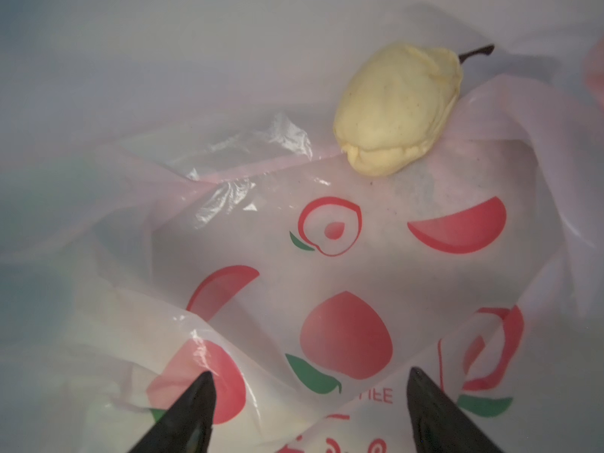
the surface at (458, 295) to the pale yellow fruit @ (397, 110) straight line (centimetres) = 11.7
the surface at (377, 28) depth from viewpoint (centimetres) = 23.8
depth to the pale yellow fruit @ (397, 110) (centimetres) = 15.3
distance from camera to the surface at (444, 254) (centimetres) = 17.3
